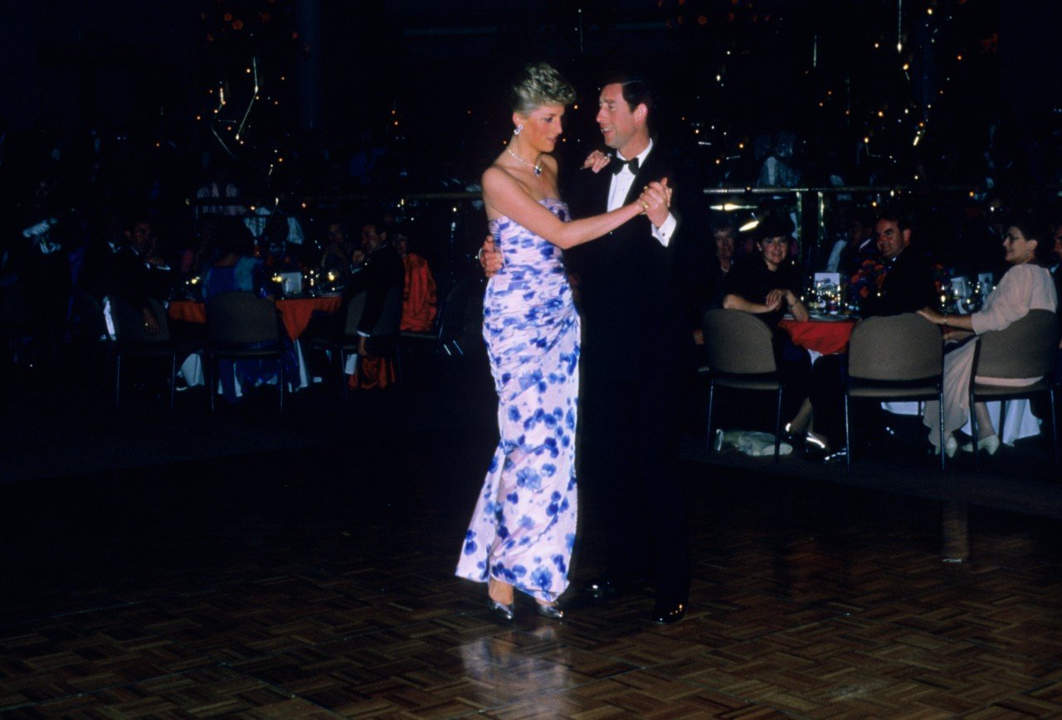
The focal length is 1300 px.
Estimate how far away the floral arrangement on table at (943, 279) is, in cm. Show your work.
Opposite edges: (941, 263), (945, 294)
Real span ≈ 16.9 cm
Apparent span = sqrt((945 - 941)^2 + (294 - 263)^2) = 31 px
Depth = focal length * real span / apparent span = 1300 * 16.9 / 31 = 708.7 cm
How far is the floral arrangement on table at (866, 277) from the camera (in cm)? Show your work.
Opposite edges: (883, 259), (854, 298)
Real span ≈ 24.9 cm
Apparent span = sqrt((883 - 854)^2 + (298 - 259)^2) = 49 px
Depth = focal length * real span / apparent span = 1300 * 24.9 / 49 = 660.6 cm
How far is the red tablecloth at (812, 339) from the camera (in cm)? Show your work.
Opposite edges: (779, 324), (854, 326)
Real span ≈ 36.0 cm
Apparent span = sqrt((854 - 779)^2 + (326 - 324)^2) = 75 px
Depth = focal length * real span / apparent span = 1300 * 36.0 / 75 = 624.0 cm
